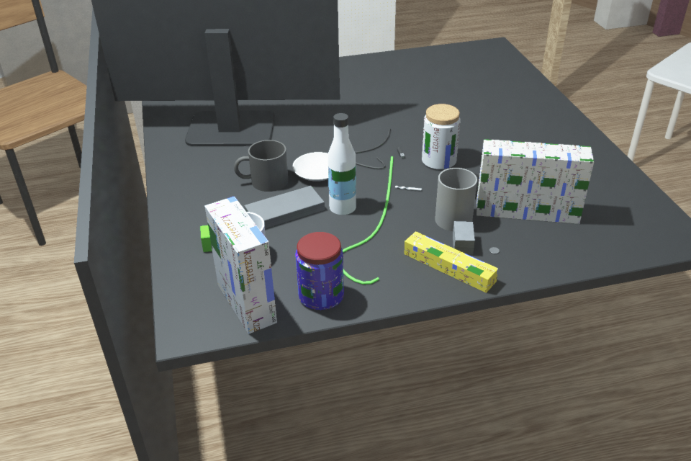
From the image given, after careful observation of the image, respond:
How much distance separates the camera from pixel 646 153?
10.608 feet

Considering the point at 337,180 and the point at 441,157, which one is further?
the point at 441,157

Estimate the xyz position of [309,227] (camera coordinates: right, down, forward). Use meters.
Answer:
(-0.079, -0.007, 1.582)

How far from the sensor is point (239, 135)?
6.147 feet

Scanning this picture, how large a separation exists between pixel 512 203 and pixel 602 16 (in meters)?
3.208

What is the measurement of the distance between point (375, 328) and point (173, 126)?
89.1 cm

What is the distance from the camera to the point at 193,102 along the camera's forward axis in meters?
2.035

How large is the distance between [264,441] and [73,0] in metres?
2.198

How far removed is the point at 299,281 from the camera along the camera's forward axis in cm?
135.6

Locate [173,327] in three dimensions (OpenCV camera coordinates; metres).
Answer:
(-0.320, 0.180, 1.351)

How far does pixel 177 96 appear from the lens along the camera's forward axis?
185.3cm

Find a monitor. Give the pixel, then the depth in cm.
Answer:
(221, 57), 175.7 cm

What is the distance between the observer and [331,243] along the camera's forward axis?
52.48 inches

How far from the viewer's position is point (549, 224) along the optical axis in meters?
1.578

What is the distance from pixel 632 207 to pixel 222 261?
920 mm

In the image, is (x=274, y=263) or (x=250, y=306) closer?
(x=250, y=306)

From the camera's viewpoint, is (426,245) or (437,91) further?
(437,91)

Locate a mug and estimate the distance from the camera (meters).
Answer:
[455, 199], 1.511 meters

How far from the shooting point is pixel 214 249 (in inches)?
53.50
